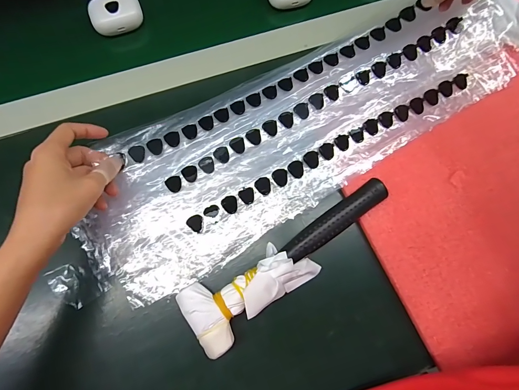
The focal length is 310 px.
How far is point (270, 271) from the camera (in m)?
0.265
